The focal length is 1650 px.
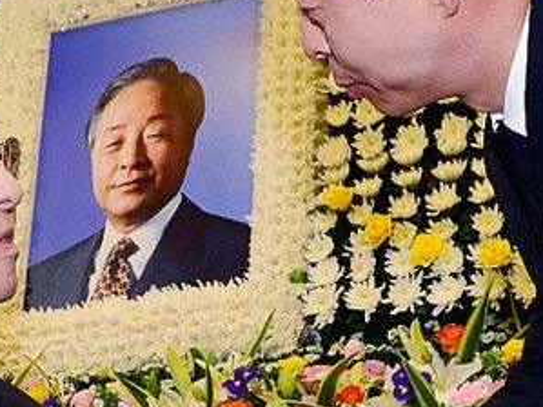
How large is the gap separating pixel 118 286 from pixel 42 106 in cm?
80

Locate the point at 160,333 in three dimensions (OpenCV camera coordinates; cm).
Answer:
(-34, 40, 505)

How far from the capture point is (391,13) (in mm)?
2113

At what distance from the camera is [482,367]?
385 centimetres

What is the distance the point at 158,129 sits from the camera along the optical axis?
18.0ft

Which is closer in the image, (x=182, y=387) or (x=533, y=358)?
(x=533, y=358)

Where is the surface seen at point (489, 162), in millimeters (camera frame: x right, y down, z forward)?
(308, -57, 2334)

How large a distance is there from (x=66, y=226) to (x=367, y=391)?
72.0 inches

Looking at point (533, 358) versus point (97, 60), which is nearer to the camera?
point (533, 358)

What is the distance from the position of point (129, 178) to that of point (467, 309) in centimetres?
134

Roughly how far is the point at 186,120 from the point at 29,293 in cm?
77

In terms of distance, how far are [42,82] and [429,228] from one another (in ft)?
5.41

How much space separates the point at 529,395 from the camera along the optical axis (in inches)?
94.8

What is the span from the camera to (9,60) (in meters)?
5.87

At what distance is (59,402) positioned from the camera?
4.57 metres

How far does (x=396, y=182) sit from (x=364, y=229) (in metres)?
0.20

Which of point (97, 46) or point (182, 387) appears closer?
point (182, 387)

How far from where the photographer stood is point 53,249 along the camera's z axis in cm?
546

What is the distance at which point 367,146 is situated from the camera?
16.5ft

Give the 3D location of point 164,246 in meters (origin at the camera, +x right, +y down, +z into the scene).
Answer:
(-0.34, 0.14, 5.26)

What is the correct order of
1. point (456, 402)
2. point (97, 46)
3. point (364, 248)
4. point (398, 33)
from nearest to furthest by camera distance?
point (398, 33)
point (456, 402)
point (364, 248)
point (97, 46)

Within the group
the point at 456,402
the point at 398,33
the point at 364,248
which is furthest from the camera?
the point at 364,248

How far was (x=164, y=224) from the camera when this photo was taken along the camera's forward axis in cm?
529
